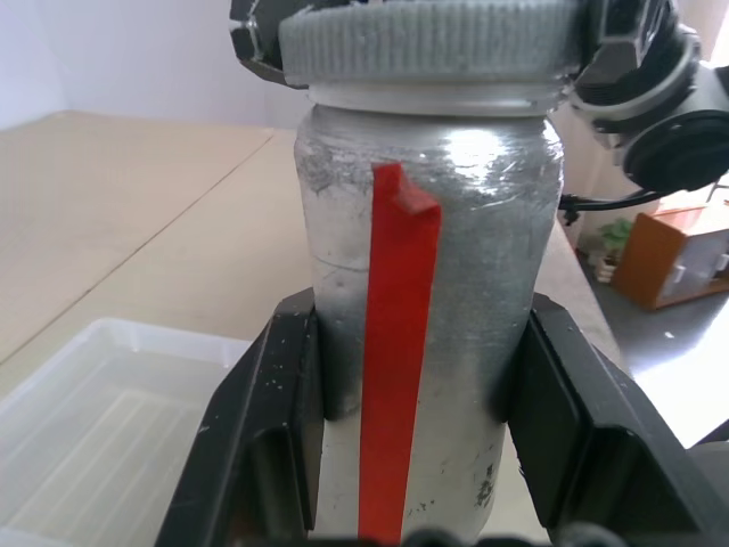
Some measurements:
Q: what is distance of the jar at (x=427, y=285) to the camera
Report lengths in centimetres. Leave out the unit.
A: 6.2
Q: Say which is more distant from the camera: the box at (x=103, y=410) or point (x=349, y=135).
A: box at (x=103, y=410)
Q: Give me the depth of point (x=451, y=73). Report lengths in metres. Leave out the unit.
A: 0.056
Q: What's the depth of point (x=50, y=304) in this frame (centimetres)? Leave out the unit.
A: 32.8
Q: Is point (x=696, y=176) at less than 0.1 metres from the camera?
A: No
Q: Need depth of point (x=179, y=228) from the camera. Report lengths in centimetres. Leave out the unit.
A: 42.8
